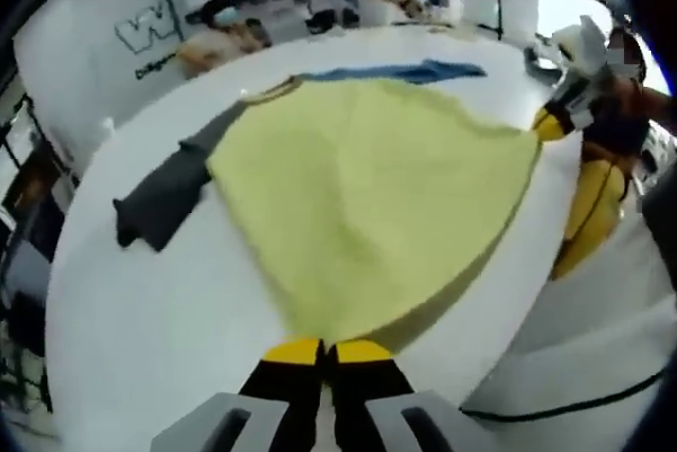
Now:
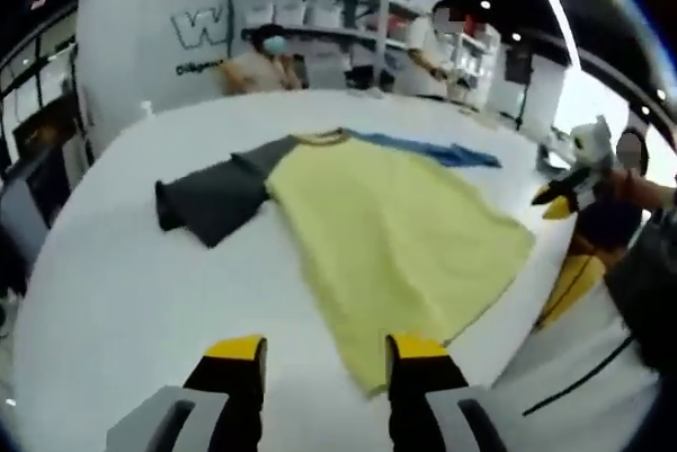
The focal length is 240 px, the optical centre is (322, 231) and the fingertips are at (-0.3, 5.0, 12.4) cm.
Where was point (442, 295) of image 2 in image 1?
[420, 247]
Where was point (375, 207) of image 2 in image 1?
[329, 157]
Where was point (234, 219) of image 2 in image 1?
[179, 213]
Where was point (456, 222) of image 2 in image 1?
[432, 145]
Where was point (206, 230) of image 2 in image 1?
[153, 235]
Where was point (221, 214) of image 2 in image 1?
[162, 214]
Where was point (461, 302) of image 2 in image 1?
[448, 251]
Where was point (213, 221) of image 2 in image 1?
[154, 224]
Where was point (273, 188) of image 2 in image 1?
[212, 168]
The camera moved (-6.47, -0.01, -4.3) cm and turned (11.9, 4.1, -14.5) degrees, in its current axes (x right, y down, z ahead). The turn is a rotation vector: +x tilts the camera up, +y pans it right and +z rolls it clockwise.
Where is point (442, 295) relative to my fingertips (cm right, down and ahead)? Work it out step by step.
Same point in image 1: (420, 247)
Lens distortion: too large to triangulate
Estimated depth ≈ 20.0 cm
Right of the camera ≈ 11.2 cm
Down from the camera ≈ 6.0 cm
From the fingertips = (right, down, depth) - fingertips = (11.2, 6.0, 20.0) - (-0.3, 5.0, 12.4) = (11.5, 1.0, 7.6) cm
Would closing now pinch that exact spot? no
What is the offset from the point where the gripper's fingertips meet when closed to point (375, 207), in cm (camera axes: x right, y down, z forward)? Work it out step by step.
Same point in image 1: (329, 157)
Lens distortion: small
With the camera's turn undone = (329, 157) rotated by (-11.9, -4.1, 14.5) degrees = (323, 210)
Disparity in x = 323 - 375 = -52 px
Pixels from centre = 323 - 322 = 1 px
Depth = (focal length × move right - pixels from centre × move ahead) / disparity = (240 × (-6.47) - 1 × (-4.3)) / (-52) = (-1552.8 - (-4.3)) / (-52) = -1548.5 / (-52) = 29.8 cm
Right of the camera = (x - centre x) × depth / focal length = (375 - 322) × 29.8 / 240 = 6.6 cm
Down from the camera = (y - centre y) × depth / focal length = (207 - 231) × 29.8 / 240 = -3.0 cm
From the fingertips = (right, down, depth) - fingertips = (6.6, -3.0, 29.8) - (-0.3, 5.0, 12.4) = (6.9, -8.0, 17.4) cm
Would closing now pinch that exact spot? no
